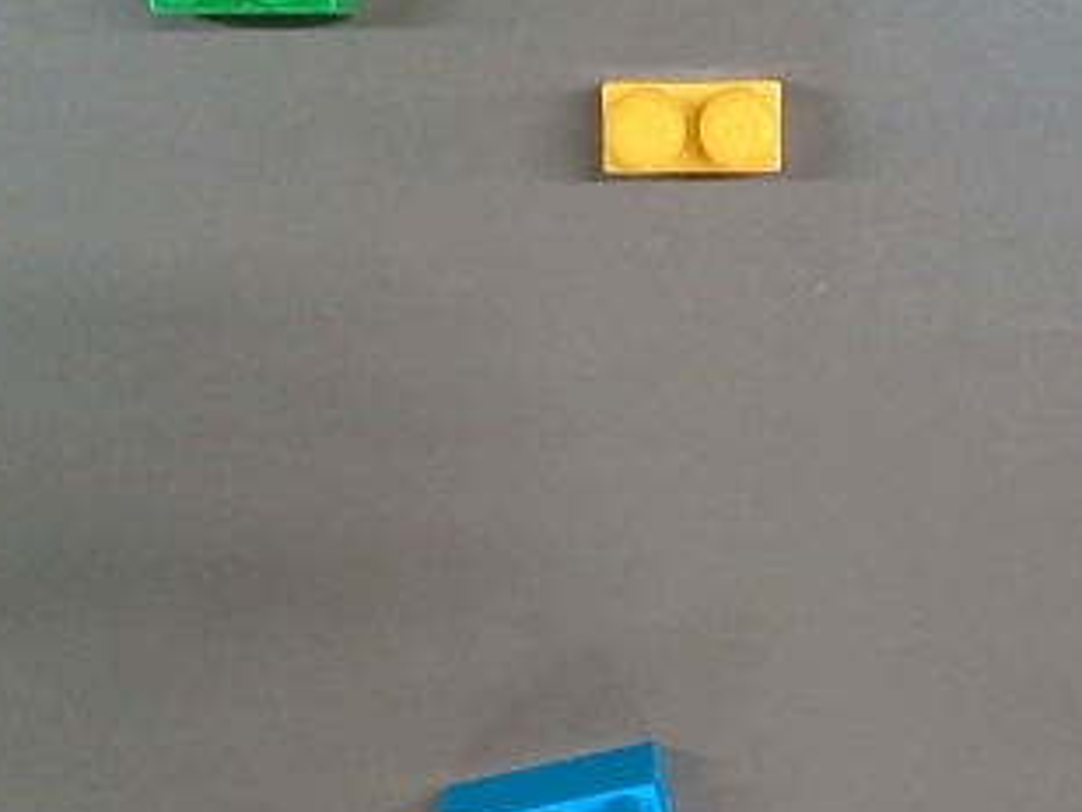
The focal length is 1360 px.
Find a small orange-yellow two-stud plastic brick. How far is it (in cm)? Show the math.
Location: (660, 124)
Edge pixels: (604, 127), (779, 127)
Span in the image = 779 - 604 = 175 px
Actual span ~ 6.0 cm
Distance from the camera = focal length * actual span / span in the image = 1360 * 6.0 / 175 = 46.6 cm
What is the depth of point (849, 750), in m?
0.593
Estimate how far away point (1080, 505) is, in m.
0.559
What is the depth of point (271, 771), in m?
0.589
